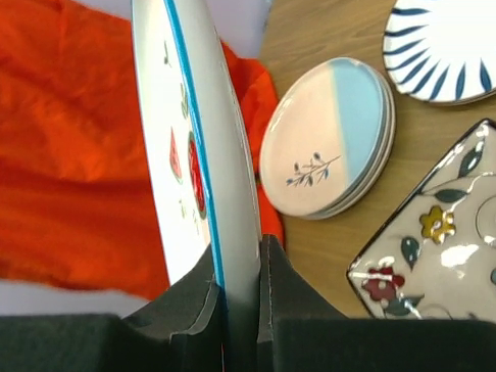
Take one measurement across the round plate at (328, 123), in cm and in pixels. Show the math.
Actual size ≈ 20.6 cm
Edge pixels: (279, 211), (364, 65)
Size in the image = √((364 − 279)² + (211 − 65)²) = 169 px
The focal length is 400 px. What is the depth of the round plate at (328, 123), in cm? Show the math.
Depth = focal length × actual size / size in the image = 400 × 20.6 / 169 = 48.8 cm
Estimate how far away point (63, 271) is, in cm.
40.2
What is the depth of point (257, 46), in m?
0.759
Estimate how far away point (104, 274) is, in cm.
41.7
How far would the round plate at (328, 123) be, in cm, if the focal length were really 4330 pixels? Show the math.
Depth = focal length × actual size / size in the image = 4330 × 20.6 / 169 = 527.8 cm
